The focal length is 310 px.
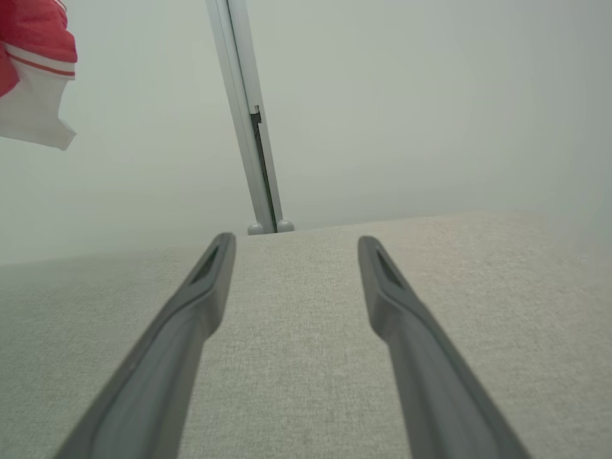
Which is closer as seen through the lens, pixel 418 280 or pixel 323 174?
pixel 418 280

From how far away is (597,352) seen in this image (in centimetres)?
20.7

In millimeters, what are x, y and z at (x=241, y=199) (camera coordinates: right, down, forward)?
(-145, -69, 697)

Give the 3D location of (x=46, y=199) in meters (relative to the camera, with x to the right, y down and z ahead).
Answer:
(-0.617, -0.071, 0.710)

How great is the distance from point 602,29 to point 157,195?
3.001 feet

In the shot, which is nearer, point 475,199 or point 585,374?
point 585,374

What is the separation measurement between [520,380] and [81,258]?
0.532 metres

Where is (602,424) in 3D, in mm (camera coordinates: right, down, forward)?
(166, 109, 167)

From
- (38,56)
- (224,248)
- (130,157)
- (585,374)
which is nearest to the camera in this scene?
(224,248)

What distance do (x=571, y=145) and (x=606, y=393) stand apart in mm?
617

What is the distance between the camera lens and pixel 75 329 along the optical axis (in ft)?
0.938

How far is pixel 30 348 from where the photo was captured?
0.269 metres

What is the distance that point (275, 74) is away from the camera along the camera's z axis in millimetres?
574

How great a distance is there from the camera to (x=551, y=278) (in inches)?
10.94

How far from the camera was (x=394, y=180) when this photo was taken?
0.667m

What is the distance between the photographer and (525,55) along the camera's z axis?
1.785 feet

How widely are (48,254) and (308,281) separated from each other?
2.704 feet

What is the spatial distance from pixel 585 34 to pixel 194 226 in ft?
2.789

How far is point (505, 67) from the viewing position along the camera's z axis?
0.555 metres

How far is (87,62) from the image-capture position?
0.568 metres

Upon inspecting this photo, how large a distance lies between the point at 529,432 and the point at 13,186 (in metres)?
0.993

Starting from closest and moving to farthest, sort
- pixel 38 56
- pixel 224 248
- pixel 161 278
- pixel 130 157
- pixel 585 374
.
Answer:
pixel 224 248, pixel 585 374, pixel 38 56, pixel 161 278, pixel 130 157

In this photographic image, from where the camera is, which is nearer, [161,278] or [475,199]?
[161,278]
